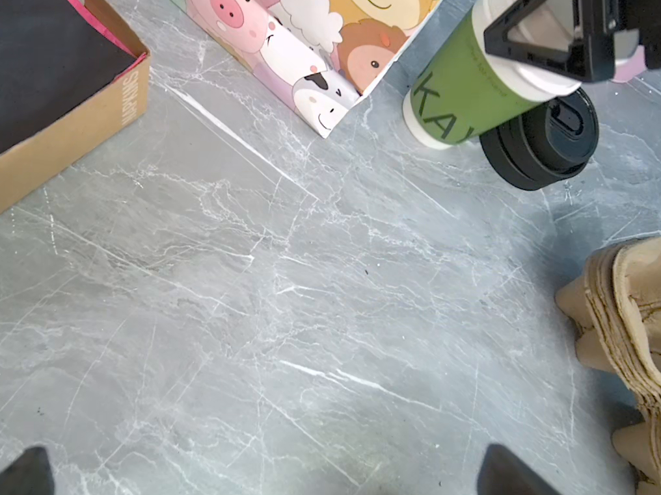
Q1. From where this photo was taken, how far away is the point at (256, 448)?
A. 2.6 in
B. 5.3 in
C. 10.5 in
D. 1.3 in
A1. C.

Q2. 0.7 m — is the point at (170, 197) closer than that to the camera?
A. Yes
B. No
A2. A.

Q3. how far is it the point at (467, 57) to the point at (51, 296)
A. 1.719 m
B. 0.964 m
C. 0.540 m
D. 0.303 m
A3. D.

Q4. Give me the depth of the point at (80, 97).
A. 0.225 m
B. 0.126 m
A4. A.

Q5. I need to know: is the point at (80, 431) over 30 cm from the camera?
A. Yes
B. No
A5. B.

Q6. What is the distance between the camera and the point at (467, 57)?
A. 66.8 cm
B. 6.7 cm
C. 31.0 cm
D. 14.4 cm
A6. C.

